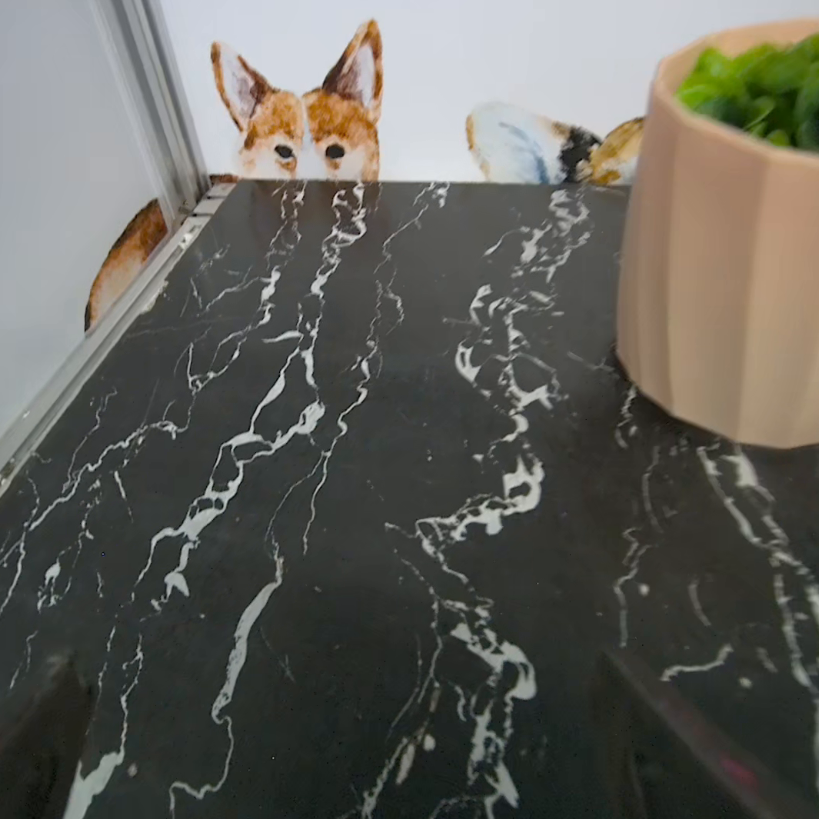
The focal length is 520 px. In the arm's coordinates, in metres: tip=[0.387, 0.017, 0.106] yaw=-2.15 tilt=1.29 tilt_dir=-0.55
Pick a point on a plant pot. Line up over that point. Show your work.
Plant pot: at (805, 271)
Spot straight below the gripper: (370, 794)
Gap right in the picture ~ 0.142 m
Gap up in the picture ~ 0.102 m
Picture right, in the arm's axes = (cos(yaw), sin(yaw)) = (cos(-2.15), sin(-2.15)) = (-0.547, -0.837)
Picture up, in the arm's axes = (-sin(yaw), cos(yaw)) = (0.837, -0.547)
Move = gap right * picture right + gap up * picture up = 0.142 * (-0.547, -0.837) + 0.102 * (0.837, -0.547) = (0.008, -0.175) m
New position = tip + move = (0.387, 0.017) + (0.008, -0.175) = (0.395, -0.158) m
Length of the move = sqrt(0.008**2 + (-0.175)**2) = 0.175 m
Lined up before the move (within 0.02 m)? 0.175 >= 0.02, so no
